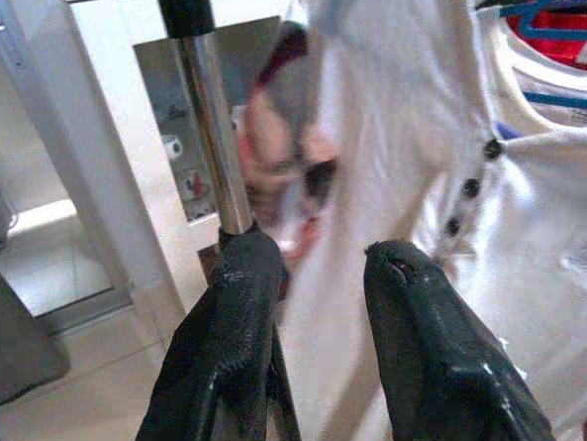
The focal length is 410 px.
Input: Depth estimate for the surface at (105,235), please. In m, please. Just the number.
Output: 1.030
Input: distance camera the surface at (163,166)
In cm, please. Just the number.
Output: 70.5
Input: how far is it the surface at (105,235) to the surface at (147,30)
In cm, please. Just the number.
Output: 60.5
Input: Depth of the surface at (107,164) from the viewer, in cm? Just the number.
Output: 92.9
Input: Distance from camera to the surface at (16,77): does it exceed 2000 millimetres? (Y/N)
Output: N
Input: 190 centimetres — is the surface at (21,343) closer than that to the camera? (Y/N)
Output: Y
